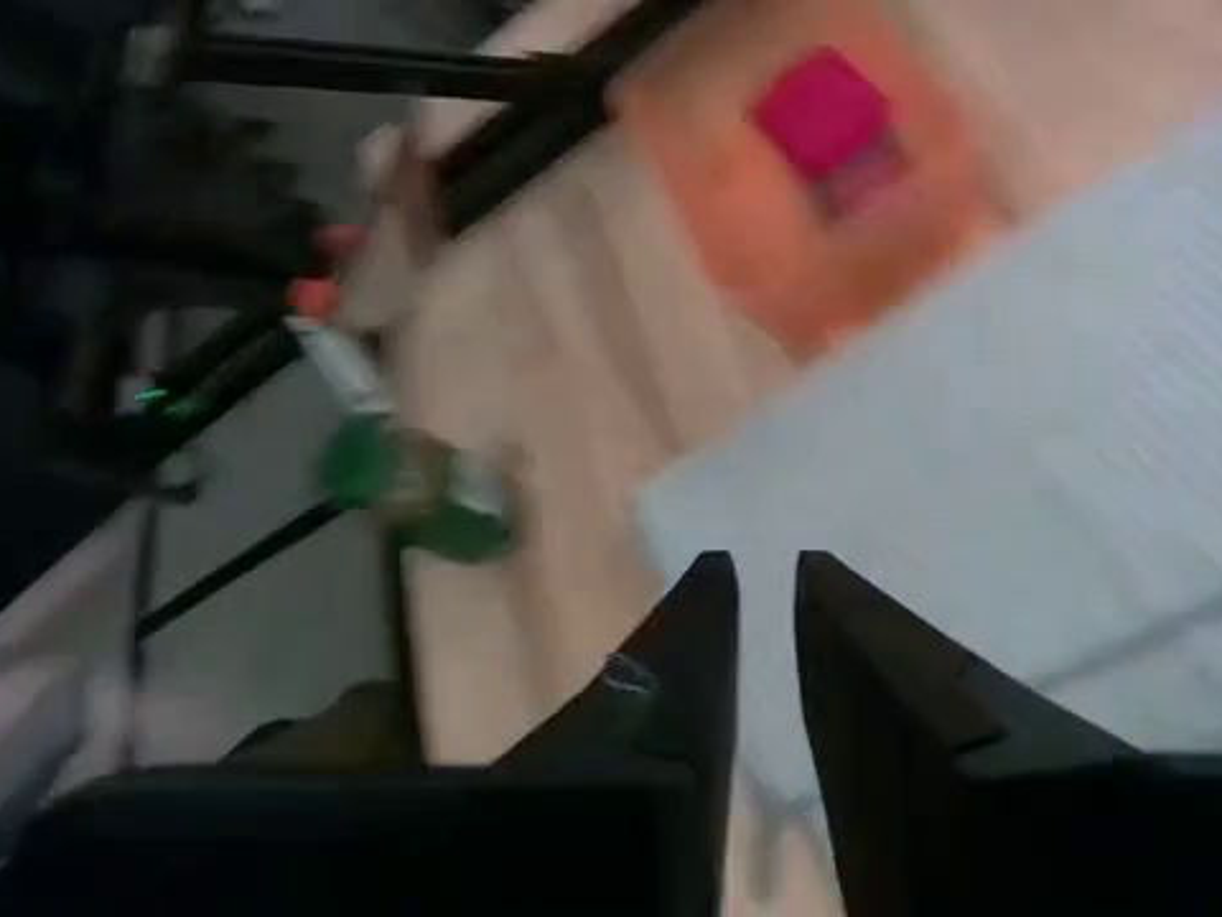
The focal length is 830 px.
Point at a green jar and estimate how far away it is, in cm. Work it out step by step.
Position in the image: (395, 472)
Opposite edges: (326, 447), (519, 534)
Apparent size = √((519 − 326)² + (534 − 447)²) = 212 px
True size ≈ 10.6 cm
Depth = focal length × true size / apparent size = 830 × 10.6 / 212 = 41.5 cm
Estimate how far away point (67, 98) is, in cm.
24.9
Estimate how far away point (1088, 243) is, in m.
0.35
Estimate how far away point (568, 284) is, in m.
0.51
